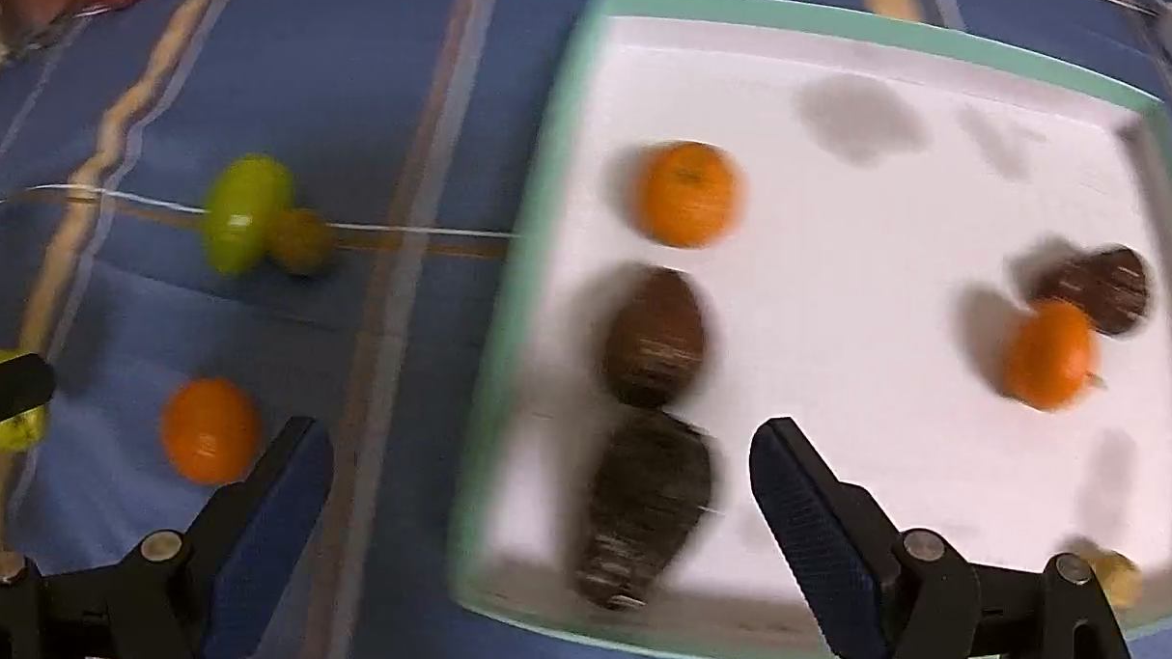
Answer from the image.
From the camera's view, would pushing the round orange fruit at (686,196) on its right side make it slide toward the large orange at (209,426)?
Yes.

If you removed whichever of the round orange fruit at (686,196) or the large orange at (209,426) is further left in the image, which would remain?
The round orange fruit.

